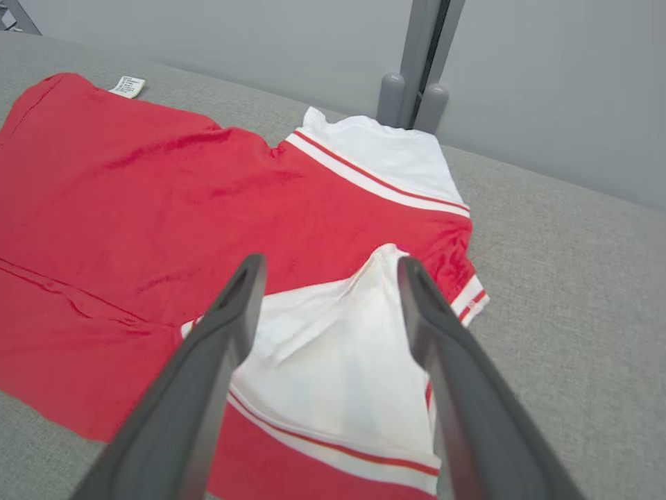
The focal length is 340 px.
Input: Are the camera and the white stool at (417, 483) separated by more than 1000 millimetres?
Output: I'd need a view that shows the white stool, and this one doesn't.
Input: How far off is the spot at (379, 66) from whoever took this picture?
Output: Roughly 530 millimetres.
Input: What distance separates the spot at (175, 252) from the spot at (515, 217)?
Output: Roughly 258 millimetres.
